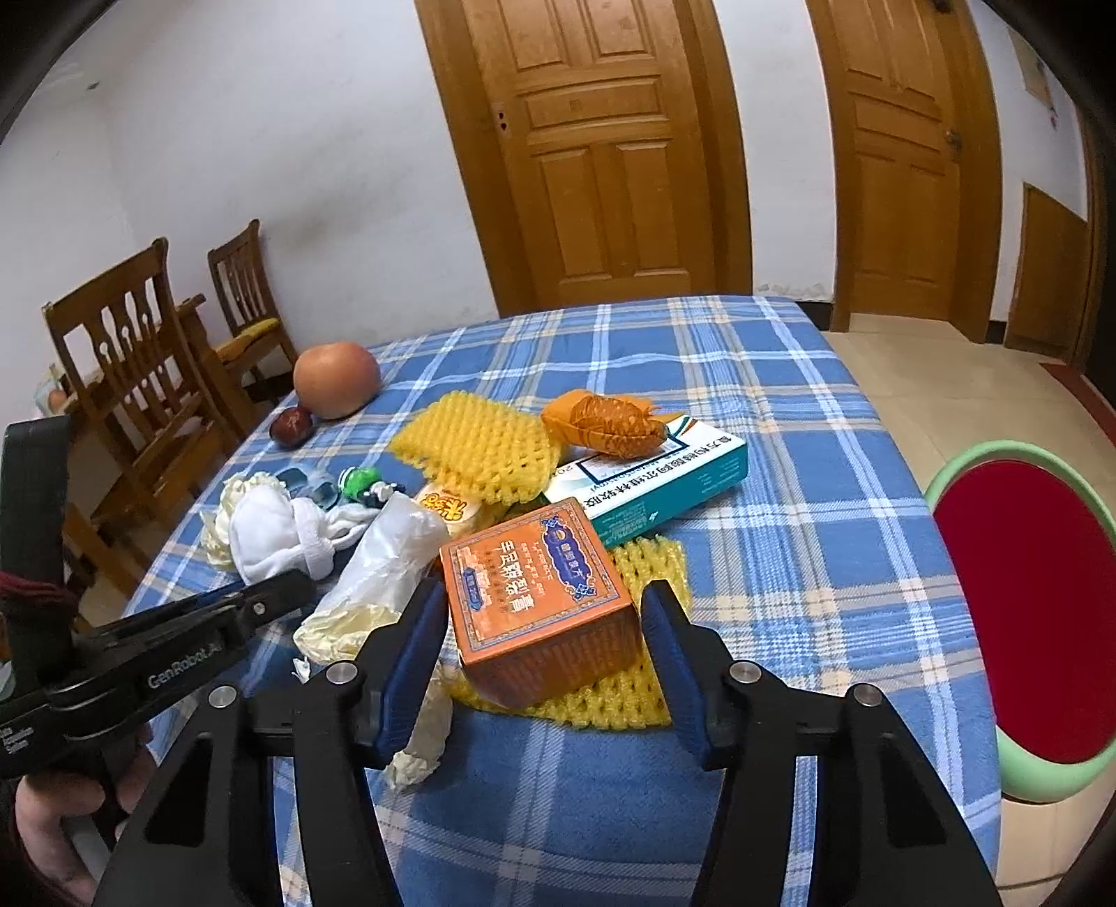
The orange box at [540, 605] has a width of 45 mm.
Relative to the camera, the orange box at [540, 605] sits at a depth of 108 mm.
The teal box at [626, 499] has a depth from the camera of 166 mm.
